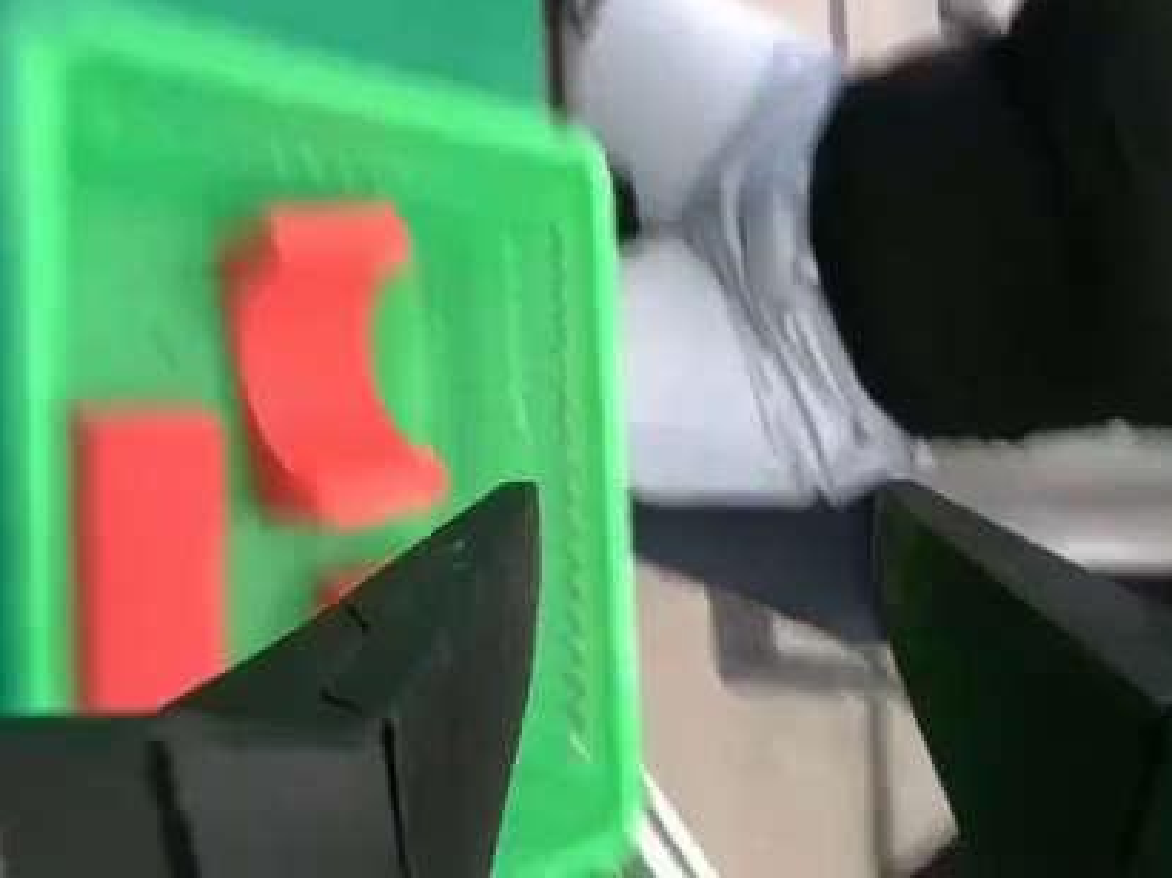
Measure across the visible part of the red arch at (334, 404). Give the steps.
Actual span ~ 6.2 cm
Endpoints: (304, 205), (354, 529)
Span in the image = sqrt((354 - 304)**2 + (529 - 205)**2) = 328 px
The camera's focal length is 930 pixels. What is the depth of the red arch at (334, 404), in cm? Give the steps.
Distance = focal length * actual span / span in the image = 930 * 6.2 / 328 = 17.6 cm
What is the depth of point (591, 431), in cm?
17.7
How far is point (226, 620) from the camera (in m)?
0.171
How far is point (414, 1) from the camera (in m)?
0.230
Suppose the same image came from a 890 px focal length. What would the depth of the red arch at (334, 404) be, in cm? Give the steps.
Distance = focal length * actual span / span in the image = 890 * 6.2 / 328 = 16.8 cm
